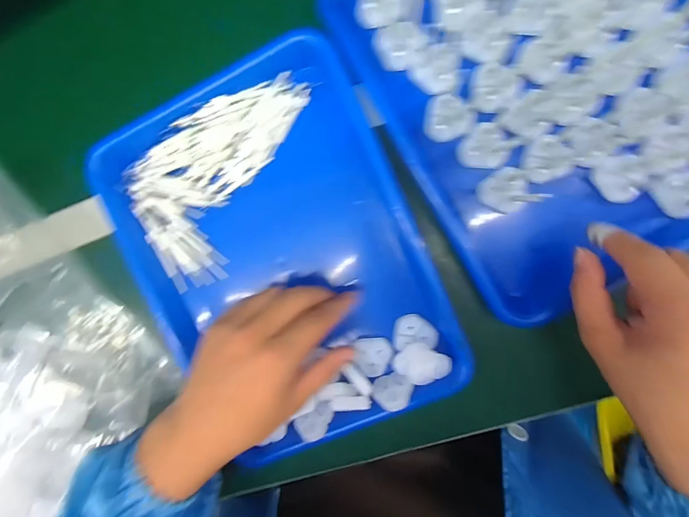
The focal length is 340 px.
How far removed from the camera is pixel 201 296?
33.6cm

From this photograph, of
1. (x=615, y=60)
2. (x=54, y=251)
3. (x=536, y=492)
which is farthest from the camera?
(x=54, y=251)

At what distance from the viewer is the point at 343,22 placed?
27.5 centimetres

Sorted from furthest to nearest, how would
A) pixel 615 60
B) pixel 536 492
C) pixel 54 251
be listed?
pixel 54 251
pixel 536 492
pixel 615 60

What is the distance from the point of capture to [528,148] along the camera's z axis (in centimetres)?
27.9

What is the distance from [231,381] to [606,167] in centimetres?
33.2

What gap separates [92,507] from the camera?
228 mm

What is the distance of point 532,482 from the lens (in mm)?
302

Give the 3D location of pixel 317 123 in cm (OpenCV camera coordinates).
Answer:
(-2.4, -11.9, 29.9)

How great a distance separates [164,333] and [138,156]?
6.59 inches

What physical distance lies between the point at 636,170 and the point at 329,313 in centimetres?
27.0

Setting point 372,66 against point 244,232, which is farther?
point 244,232

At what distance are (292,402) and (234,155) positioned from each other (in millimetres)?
216

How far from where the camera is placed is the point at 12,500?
0.379 meters

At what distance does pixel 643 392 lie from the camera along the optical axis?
0.216 metres

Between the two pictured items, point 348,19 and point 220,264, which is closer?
point 348,19

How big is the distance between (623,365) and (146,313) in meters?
0.378

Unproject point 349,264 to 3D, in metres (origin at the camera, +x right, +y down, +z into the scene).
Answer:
(0.005, 0.006, 0.332)

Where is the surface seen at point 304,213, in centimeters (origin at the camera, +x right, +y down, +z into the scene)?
(-3.8, -4.3, 32.3)

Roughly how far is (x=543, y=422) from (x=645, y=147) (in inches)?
11.11

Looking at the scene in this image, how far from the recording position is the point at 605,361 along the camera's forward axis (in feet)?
0.748

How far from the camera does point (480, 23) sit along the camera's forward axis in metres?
0.273
